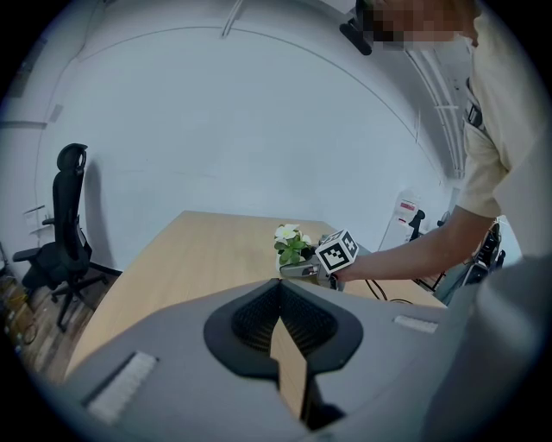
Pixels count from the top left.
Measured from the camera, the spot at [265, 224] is 0.73 meters away.
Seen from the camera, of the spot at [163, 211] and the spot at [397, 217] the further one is the spot at [397, 217].
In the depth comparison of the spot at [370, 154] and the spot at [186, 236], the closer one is the spot at [186, 236].
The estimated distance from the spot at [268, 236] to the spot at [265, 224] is 0.14 meters.
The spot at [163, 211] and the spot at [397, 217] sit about 2.43 meters from each other.
